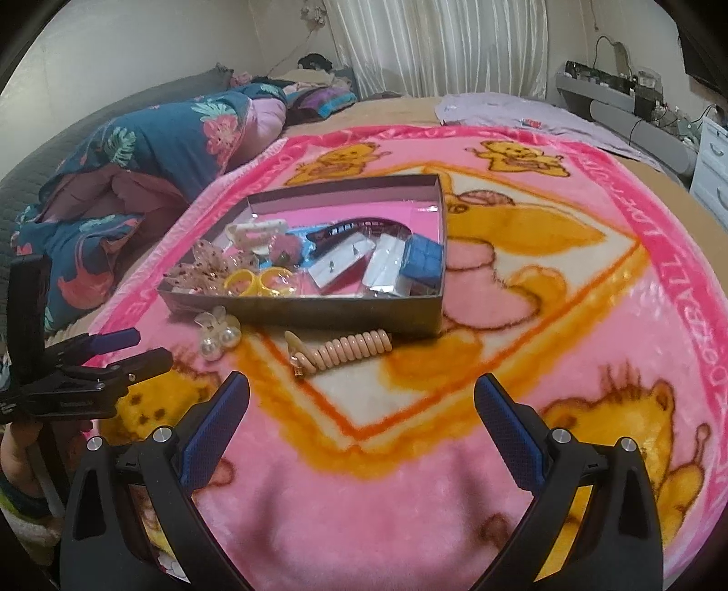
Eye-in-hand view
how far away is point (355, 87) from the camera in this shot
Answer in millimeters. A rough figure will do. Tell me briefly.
2048 mm, roughly.

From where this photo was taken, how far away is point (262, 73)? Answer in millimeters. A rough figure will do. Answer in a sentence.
Its depth is about 1802 mm.

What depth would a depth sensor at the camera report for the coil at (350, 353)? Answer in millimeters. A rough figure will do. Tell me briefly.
Close to 192 mm.

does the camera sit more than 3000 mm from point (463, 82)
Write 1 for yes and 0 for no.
0

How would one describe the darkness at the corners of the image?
The corners of the image are black, forming a rounded vignette around the scene.

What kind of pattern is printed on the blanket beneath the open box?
The blanket is printed with cartoon bears and lettering along its border.

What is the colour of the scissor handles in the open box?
Yellow

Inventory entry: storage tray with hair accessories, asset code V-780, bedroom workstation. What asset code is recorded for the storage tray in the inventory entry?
V-780

